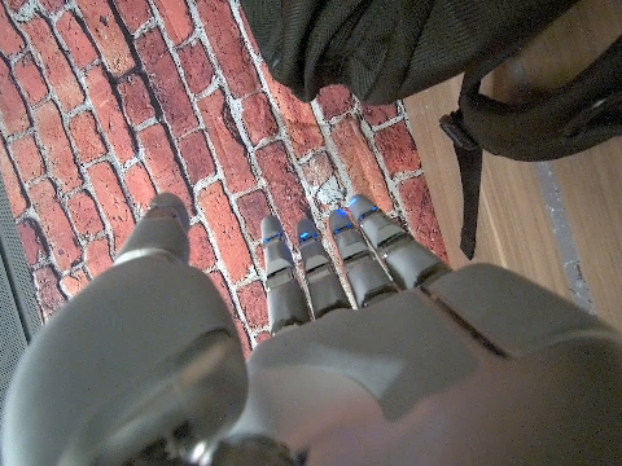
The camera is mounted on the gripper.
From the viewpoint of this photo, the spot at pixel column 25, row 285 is 1.166 m away.
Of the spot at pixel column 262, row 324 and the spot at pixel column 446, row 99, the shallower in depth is the spot at pixel column 446, row 99.
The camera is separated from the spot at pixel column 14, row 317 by 1.099 m.
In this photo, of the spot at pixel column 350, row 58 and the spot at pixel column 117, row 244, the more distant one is the spot at pixel column 117, row 244.
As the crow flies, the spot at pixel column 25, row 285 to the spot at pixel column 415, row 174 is 1.591 m.
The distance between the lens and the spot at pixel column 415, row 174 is 0.513 m.
